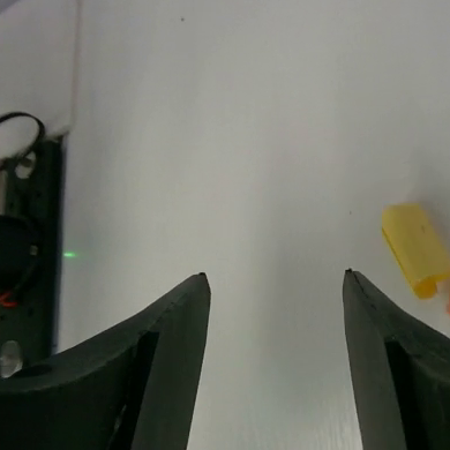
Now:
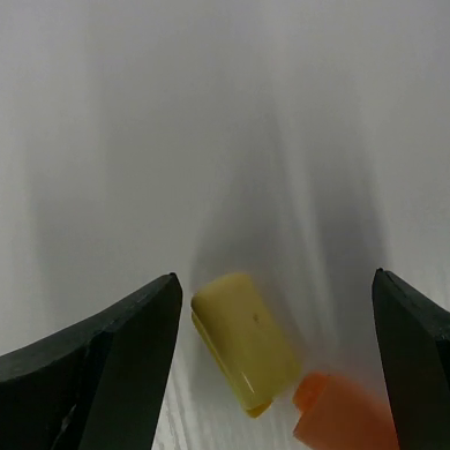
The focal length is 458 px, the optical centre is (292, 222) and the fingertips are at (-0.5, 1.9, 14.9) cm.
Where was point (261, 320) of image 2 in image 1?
[426, 229]
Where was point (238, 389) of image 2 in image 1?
[408, 277]
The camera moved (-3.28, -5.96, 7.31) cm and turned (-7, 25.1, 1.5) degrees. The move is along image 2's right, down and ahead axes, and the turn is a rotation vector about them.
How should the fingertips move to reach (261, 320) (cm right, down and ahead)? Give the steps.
Match in image 1: (426, 229)
Lens distortion: small
With the camera's turn undone = (426, 229) rotated by (7, -25.1, -1.5) degrees = (221, 172)
Shift in y = 172 − 320 = -148 px
Pixels from centre = 172 − 222 = -50 px
Depth = (focal length × move down − pixels from centre × move ahead) ÷ shift = (458 × (-5.96) − (-50) × 7.31) ÷ (-148) = (-2729.68 − (-365.5)) ÷ (-148) = -2364.18 ÷ (-148) = 16.0 cm
Right of the camera = (x − centre x) × depth ÷ focal length = (261 − 292) × 16.0 ÷ 458 = -1.1 cm
Down from the camera = (y − centre y) × depth ÷ focal length = (320 − 222) × 16.0 ÷ 458 = 3.4 cm
From the fingertips = (right, down, depth) − fingertips = (-1.1, 3.4, 16.0) − (-0.5, 1.9, 14.9) = (-0.6, 1.5, 1.1) cm
Between the fingers? maybe
